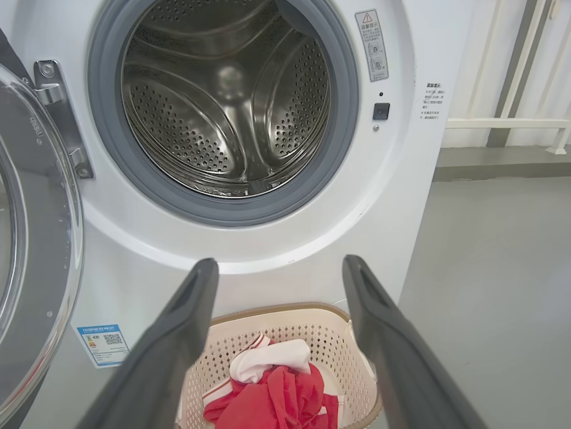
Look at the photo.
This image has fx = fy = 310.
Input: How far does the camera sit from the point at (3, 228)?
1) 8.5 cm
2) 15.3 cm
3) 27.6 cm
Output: 3
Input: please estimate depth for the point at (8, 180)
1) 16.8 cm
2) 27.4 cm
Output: 2
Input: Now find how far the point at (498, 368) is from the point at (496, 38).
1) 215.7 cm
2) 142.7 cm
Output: 2
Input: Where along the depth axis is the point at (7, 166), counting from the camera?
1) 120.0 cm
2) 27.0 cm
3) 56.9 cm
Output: 2
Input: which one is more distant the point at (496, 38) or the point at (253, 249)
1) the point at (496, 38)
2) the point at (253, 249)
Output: 1
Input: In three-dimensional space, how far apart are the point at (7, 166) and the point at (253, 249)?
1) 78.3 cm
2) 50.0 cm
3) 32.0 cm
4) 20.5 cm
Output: 3
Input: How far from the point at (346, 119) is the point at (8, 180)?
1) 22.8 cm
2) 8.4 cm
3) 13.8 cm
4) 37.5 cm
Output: 4
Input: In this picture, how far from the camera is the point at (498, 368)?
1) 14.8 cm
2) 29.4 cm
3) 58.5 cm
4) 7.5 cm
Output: 3
